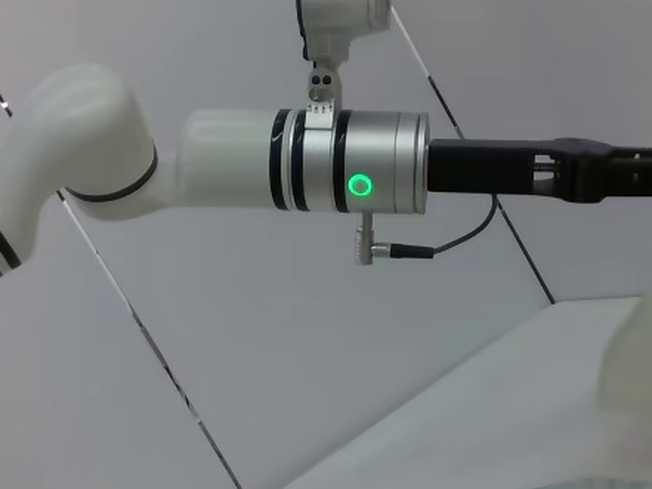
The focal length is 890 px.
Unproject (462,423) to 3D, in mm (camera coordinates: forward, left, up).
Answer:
(795, -122, -160)

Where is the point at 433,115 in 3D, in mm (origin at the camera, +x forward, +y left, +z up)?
(972, -117, 139)

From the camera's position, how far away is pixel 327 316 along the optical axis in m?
0.93

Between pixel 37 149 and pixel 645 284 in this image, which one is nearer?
pixel 37 149

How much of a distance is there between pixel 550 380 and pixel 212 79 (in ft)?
1.44

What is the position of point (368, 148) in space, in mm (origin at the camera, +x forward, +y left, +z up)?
(463, -22, 50)

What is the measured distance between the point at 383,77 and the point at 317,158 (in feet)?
1.68

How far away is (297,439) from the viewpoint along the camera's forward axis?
92.0 cm

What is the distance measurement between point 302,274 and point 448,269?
0.17 meters

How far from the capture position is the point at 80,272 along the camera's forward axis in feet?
2.83

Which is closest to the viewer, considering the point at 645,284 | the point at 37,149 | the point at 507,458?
the point at 37,149

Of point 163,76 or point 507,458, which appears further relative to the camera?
point 163,76

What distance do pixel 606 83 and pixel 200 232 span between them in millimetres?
408

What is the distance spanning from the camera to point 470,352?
97.7 centimetres

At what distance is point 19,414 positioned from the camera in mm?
843

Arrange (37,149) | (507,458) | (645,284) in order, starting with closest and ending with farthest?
(37,149) → (507,458) → (645,284)

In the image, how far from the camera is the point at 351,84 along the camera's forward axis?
94.4cm

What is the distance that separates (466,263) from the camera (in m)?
0.98

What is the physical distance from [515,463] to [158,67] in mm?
507

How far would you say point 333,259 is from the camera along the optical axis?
93.7 centimetres

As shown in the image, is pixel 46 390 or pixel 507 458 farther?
pixel 46 390

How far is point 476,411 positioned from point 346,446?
0.17 meters

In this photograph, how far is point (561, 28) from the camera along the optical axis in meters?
0.76
